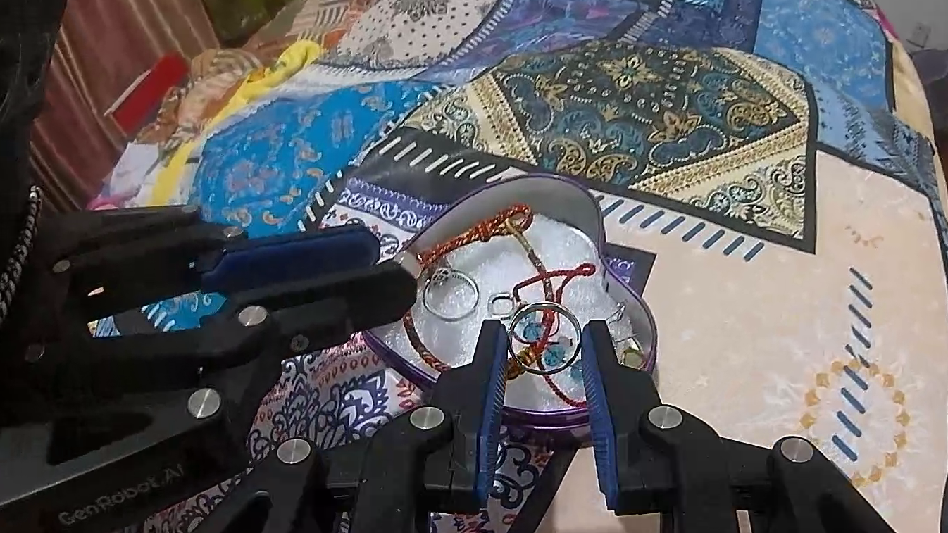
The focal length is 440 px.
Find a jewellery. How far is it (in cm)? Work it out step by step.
Location: (443, 272)
Endpoints: (440, 318), (462, 271)
Size in the image = sqrt((462 - 440)^2 + (318 - 271)^2) = 52 px
True size ≈ 2.0 cm
Distance from the camera = focal length * true size / size in the image = 440 * 2.0 / 52 = 16.9 cm
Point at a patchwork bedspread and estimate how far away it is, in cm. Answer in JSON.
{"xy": [693, 63], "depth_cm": 25.7}
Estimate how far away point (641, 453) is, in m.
0.071
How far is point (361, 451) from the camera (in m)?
0.071
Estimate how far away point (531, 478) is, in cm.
12.6
